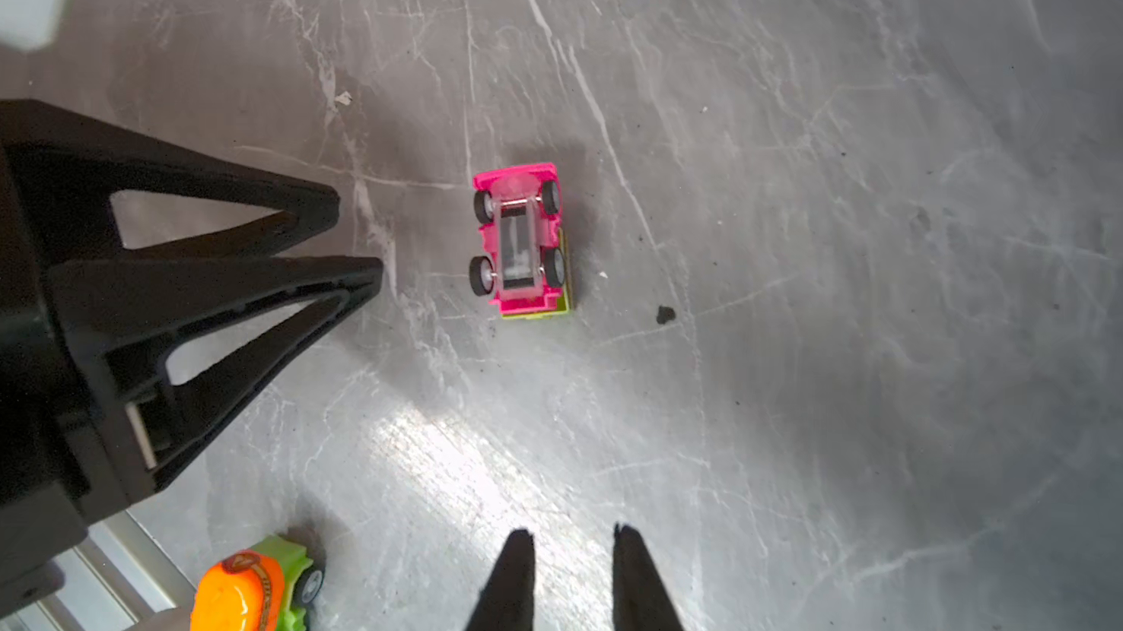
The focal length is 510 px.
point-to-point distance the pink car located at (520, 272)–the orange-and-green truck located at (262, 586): 13.8cm.
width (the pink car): 2.8cm.
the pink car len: 4.8cm.
